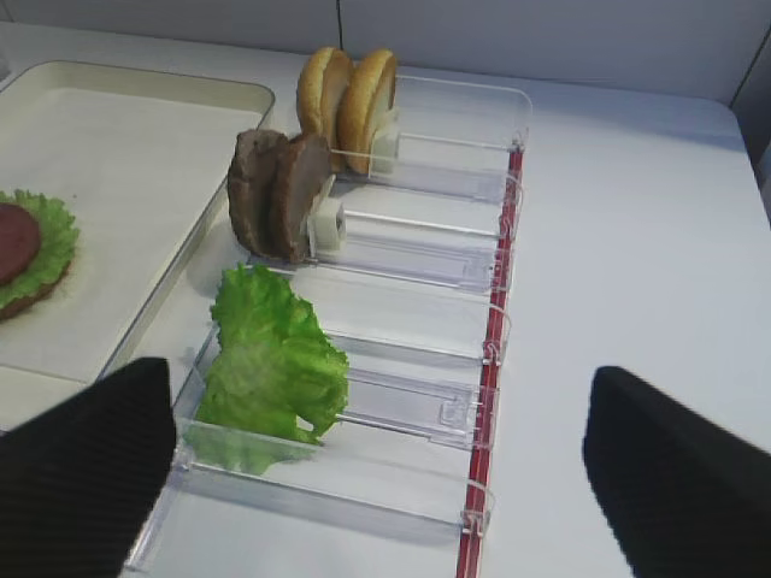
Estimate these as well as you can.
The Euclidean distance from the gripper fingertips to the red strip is 22.2 cm.
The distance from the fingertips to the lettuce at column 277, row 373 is 19.9 cm.
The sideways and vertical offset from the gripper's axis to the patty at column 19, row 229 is 25.7 cm to the left and 5.8 cm down.
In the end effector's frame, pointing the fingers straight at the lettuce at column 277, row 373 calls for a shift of 5.7 cm to the left and 9.6 cm down.
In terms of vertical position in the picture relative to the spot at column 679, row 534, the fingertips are further up.
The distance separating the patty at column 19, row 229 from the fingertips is 39.6 cm.
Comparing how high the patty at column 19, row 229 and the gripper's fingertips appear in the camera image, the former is higher.
